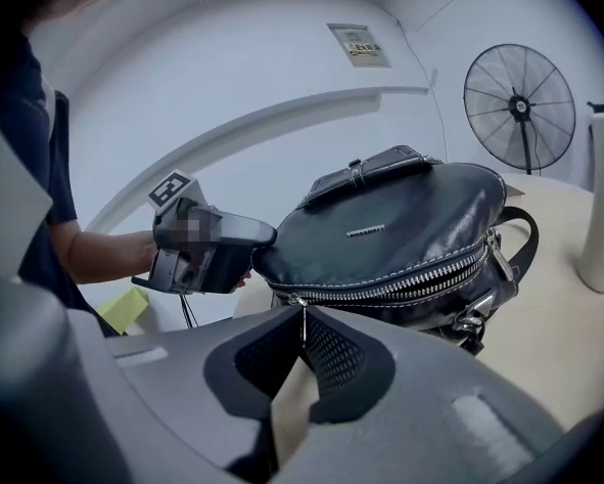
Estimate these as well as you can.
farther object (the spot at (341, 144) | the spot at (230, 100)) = the spot at (341, 144)
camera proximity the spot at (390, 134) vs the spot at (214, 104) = the spot at (214, 104)
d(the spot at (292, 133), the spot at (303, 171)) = 11 in
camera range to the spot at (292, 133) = 38 in
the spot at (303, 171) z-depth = 41 in
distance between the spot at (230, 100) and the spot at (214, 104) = 4 in
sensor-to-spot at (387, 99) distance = 34 in
